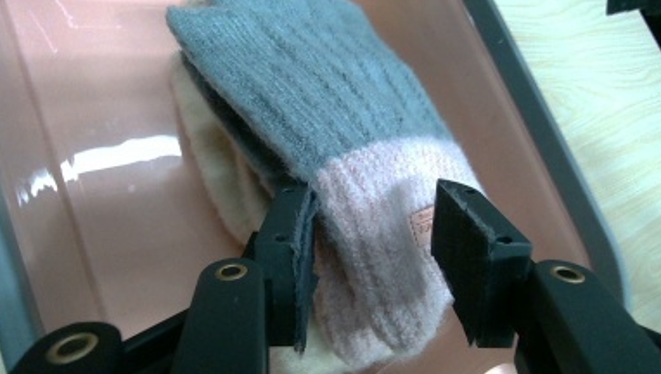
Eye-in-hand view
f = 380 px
* **which farther the spot at (x=483, y=283) vs the spot at (x=606, y=134):** spot at (x=606, y=134)
* **the spot at (x=390, y=182) depth from viewpoint (inches):** 4.5
* **the spot at (x=118, y=101) depth estimate (inches):** 6.8
* **dist the spot at (x=606, y=134) to the spot at (x=390, y=182) (inches):** 14.6
* **the spot at (x=535, y=23) depth (inches):** 14.8
